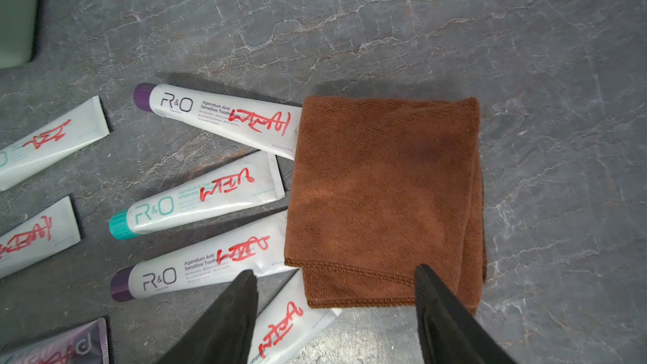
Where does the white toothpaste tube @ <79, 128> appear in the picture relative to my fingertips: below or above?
above

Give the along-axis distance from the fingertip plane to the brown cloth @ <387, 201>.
9.5 centimetres

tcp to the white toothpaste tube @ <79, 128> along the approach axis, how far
17.8 centimetres

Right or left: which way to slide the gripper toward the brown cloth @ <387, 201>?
right

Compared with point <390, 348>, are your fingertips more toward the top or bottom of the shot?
top

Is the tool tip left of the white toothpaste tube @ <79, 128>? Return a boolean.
false

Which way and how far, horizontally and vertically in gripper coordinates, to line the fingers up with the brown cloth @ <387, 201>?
right by 4.2 centimetres, down by 2.8 centimetres

